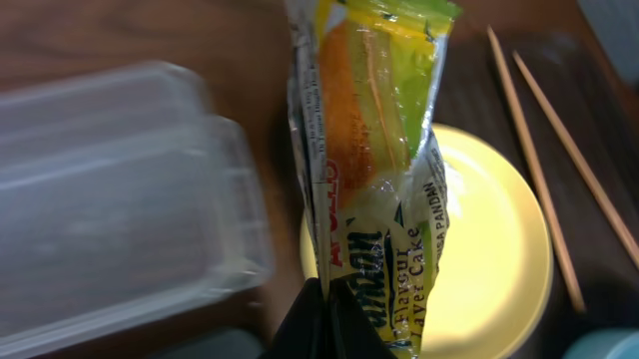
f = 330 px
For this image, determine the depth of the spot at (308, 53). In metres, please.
0.09
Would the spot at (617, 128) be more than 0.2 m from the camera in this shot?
yes
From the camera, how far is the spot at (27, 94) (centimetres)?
28
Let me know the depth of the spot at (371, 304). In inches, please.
4
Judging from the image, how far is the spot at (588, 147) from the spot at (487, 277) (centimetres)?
15
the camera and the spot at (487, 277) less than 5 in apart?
no
